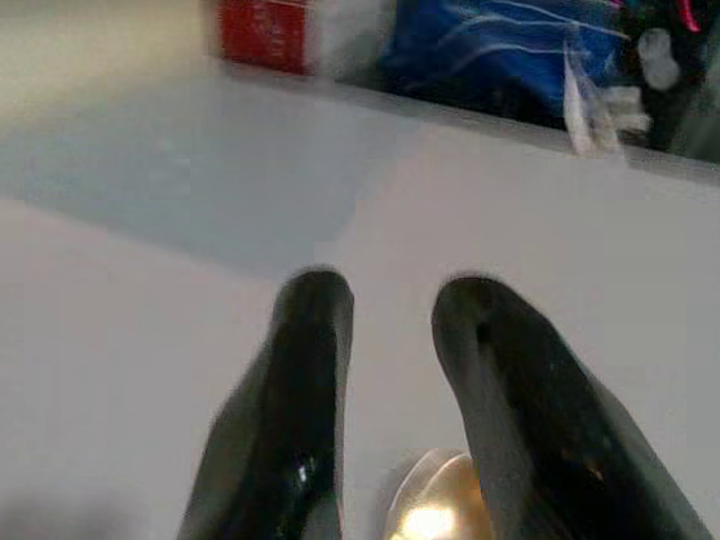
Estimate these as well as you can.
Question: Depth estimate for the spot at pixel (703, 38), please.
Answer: about 80.4 centimetres

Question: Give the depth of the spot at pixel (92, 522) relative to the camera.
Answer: about 17.8 centimetres

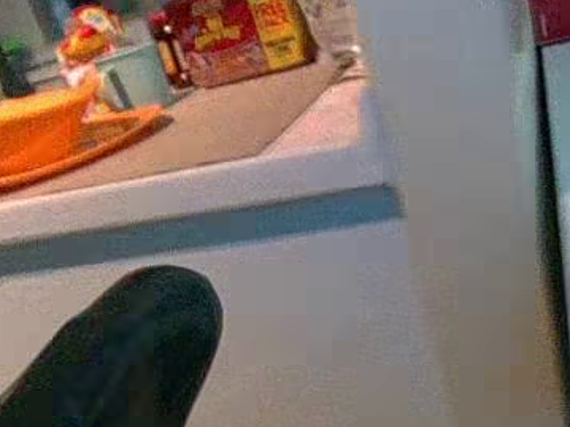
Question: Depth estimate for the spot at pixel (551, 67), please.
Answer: about 77.9 centimetres

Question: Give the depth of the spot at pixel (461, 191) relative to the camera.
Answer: about 44.8 centimetres

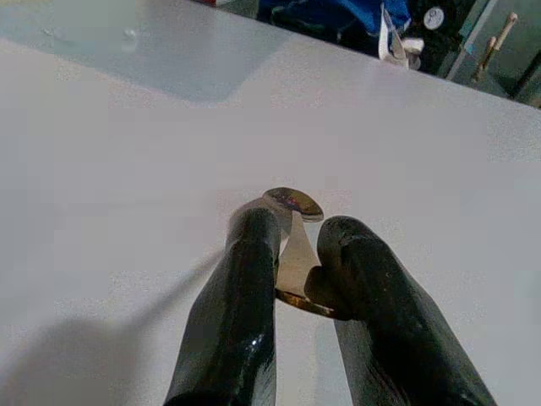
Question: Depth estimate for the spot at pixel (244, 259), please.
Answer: about 7.1 centimetres

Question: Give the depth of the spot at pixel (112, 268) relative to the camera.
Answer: about 16.7 centimetres

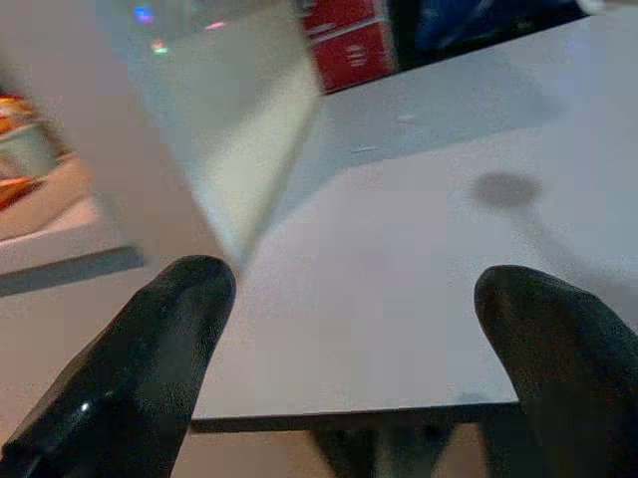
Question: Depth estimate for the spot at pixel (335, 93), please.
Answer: about 84.7 centimetres

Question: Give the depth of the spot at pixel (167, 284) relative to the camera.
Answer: about 7.8 centimetres

